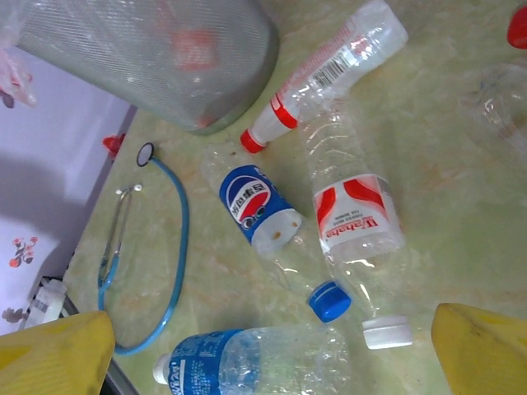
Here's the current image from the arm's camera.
Lining my fingers up with the red-labelled bottle located at 358,216 takes a sideways move of 66 mm right.
Measured along the approach axis, the fingertips are short of the red-labelled bottle located at 358,216 by 139 mm.
